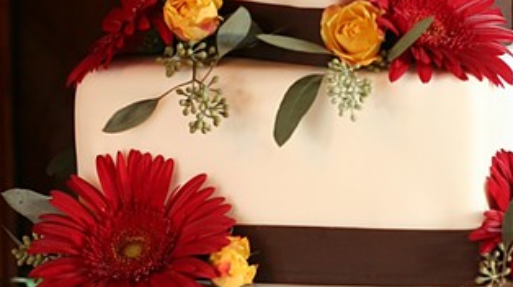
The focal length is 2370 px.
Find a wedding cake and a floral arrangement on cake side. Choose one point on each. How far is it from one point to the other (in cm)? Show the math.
Wedding cake: pixel (325, 149), depth ≈ 129.7 cm
Floral arrangement on cake side: pixel (350, 31), depth ≈ 127.2 cm
Gap in the image plane ≈ 6.5 cm
Depth gap = 129.7 - 127.2 = 2.5 cm
Total distance = √(gap in the image plane² + depth gap²) = √(6.5² + 2.5²) = 7.0 cm
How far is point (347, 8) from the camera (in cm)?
127.6
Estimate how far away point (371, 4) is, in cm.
128.8
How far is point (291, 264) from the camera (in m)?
1.302
